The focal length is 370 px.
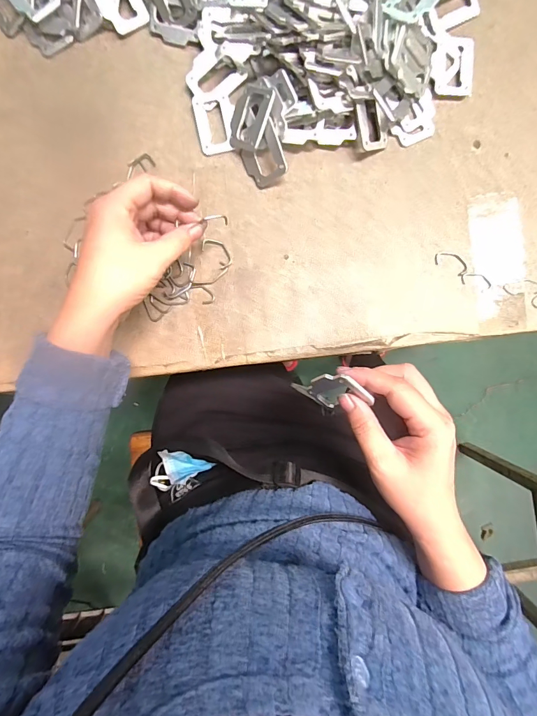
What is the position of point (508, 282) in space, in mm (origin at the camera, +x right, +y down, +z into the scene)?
(232, -73, 352)

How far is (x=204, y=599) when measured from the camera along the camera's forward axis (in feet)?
0.580

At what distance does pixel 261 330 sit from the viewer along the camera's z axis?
35.6 cm

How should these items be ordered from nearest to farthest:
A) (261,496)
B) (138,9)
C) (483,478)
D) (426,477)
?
(426,477), (261,496), (138,9), (483,478)

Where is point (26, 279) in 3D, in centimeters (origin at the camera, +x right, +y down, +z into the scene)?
(-23.2, -7.6, 35.1)

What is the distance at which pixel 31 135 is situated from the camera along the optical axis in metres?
0.355

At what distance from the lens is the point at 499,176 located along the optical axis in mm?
352

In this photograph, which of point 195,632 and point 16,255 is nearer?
point 195,632

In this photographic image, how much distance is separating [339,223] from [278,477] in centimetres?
24.6

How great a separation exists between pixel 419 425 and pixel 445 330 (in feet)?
0.498

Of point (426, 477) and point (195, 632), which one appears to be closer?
point (195, 632)

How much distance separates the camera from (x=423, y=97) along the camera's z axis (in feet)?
1.122

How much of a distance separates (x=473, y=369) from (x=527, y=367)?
0.154 meters

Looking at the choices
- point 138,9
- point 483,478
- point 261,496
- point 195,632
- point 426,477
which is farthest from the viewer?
point 483,478

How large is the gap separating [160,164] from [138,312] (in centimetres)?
14.4

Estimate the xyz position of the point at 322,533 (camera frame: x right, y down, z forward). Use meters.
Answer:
(0.042, 0.137, 0.285)

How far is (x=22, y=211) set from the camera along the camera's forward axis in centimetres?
35.5

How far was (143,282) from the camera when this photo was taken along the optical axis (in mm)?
278

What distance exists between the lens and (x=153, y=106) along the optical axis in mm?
351

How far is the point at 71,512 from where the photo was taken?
28.4 cm

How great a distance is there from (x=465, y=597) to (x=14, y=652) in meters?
0.281

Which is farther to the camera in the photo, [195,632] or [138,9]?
[138,9]

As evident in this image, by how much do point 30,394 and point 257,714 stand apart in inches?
8.99
